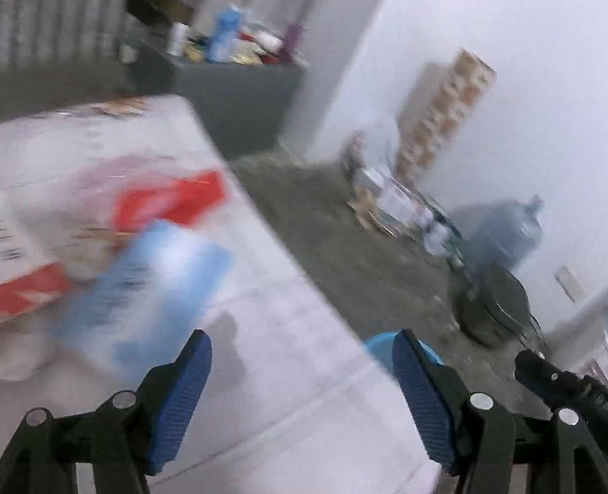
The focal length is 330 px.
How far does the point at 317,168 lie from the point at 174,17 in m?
0.933

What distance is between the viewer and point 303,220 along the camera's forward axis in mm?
1076

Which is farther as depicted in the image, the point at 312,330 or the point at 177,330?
the point at 312,330

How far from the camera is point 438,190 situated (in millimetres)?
1494

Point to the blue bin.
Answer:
(377,348)

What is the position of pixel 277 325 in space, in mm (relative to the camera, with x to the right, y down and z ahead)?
(-19, 56, 227)

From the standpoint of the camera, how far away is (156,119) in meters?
0.324

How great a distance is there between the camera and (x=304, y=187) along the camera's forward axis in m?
1.214

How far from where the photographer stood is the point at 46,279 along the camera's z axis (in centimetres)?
16.9

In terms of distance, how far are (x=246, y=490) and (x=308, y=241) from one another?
2.904 ft

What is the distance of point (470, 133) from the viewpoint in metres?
1.281

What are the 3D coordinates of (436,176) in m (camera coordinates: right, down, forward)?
(0.654, -0.349, 1.481)

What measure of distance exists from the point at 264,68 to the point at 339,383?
97.4cm

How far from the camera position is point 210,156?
0.327 m

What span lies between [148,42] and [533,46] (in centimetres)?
150.1

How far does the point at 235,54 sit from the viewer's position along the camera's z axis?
0.828m

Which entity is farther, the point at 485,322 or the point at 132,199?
the point at 485,322

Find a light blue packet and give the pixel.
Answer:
(151, 298)

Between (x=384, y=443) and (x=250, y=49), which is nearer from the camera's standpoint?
(x=384, y=443)

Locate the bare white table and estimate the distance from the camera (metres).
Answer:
(288, 429), 0.175 metres
